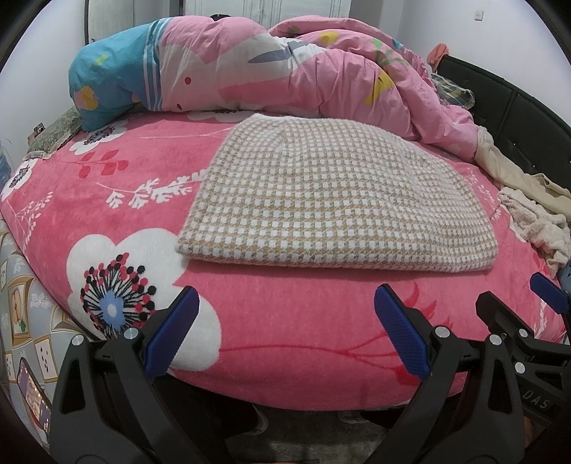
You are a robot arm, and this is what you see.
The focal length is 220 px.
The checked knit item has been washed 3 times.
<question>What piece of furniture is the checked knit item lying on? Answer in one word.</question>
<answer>Bed</answer>
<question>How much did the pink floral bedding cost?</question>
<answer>Can't tell from the photo</answer>
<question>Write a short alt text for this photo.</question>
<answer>A checked beige-and-white knit item lies spread on a pink floral bed, with black robot grippers in the foreground.</answer>
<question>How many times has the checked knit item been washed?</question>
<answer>3 times</answer>
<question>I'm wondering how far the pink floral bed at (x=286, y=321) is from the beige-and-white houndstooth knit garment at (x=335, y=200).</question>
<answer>The actual distance between the beige-and-white houndstooth knit garment at (x=335, y=200) and the pink floral bed at (x=286, y=321) is close to 5.8 inches.</answer>
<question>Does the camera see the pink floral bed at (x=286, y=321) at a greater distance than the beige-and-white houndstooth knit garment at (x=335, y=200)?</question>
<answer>no</answer>
